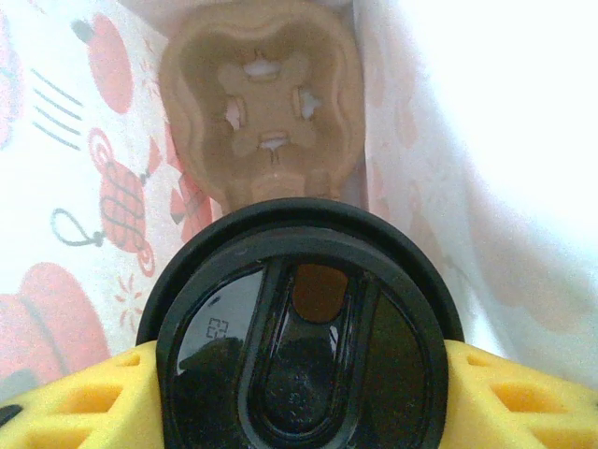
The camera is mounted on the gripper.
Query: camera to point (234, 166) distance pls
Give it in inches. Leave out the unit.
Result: 8.7
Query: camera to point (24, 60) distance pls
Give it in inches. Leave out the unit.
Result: 3.9
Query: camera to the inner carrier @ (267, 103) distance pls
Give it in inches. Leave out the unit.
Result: 9.0
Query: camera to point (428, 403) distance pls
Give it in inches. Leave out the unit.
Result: 3.2
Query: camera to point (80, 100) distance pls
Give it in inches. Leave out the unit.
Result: 4.8
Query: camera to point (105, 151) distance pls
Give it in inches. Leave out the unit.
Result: 5.3
